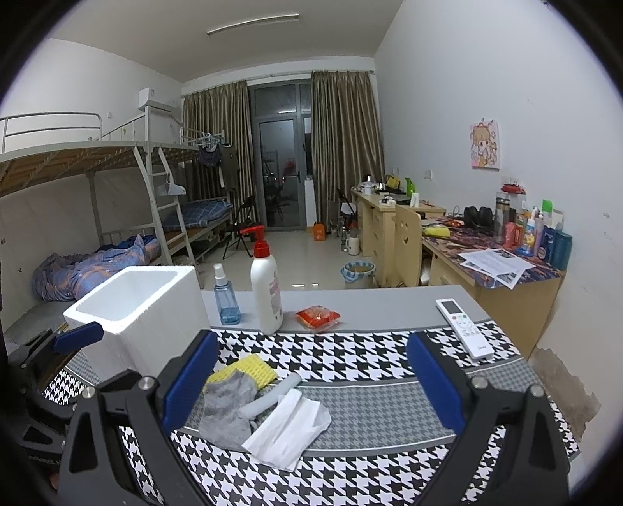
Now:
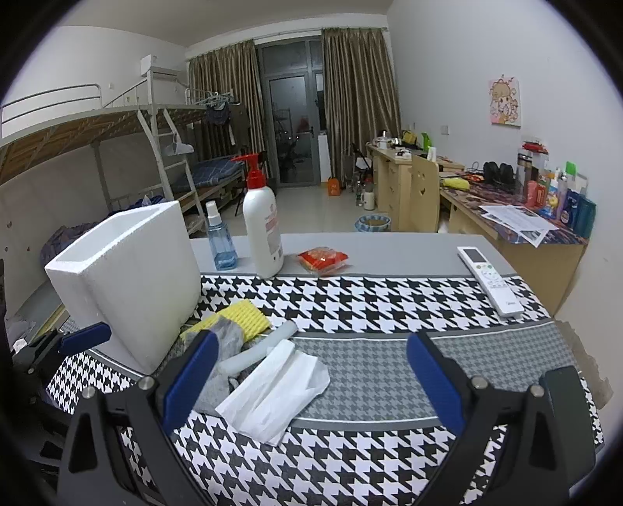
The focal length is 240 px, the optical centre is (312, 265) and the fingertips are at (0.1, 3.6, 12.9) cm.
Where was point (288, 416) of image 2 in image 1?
[300, 448]
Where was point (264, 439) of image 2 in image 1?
[282, 466]
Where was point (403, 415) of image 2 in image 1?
[391, 442]
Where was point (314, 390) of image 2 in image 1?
[319, 427]
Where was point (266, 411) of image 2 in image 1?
[283, 445]
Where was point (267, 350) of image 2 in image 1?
[278, 397]
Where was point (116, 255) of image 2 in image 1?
[147, 318]
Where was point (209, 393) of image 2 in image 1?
[233, 433]
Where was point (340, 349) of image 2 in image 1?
[337, 394]
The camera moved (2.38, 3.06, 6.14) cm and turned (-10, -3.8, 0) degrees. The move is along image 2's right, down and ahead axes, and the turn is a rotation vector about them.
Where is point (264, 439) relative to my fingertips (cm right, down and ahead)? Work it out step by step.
In image 1: (282, 466)
Lens distortion: large, but it mostly cancels out here
Without the rotation = (282, 466) rotated by (10, 3.8, 0) degrees = (301, 402)
Parallax in x = 301 − 264 = 37 px
Pixels from centre = 301 − 312 = -11 px
Depth = (focal length × move right − pixels from centre × move ahead) / parallax = (240 × 2.38 − (-11) × 6.14) / 37 = (571.2 − (-67.54)) / 37 = 638.74 / 37 = 17.3 cm
Right of the camera ≈ -4.4 cm
Down from the camera ≈ 15.9 cm
From the fingertips = (right, down, depth) − fingertips = (-4.4, 15.9, 17.3) − (0.1, 3.6, 12.9) = (-4.5, 12.3, 4.4) cm
Between the fingers? no
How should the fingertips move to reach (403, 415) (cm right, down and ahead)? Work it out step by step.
In image 1: (391, 442)
Lens distortion: too large to triangulate
Depth ≈ 18.1 cm
Right of the camera ≈ 8.6 cm
Down from the camera ≈ 14.1 cm
From the fingertips = (right, down, depth) − fingertips = (8.6, 14.1, 18.1) − (0.1, 3.6, 12.9) = (8.5, 10.5, 5.2) cm
Between the fingers? no
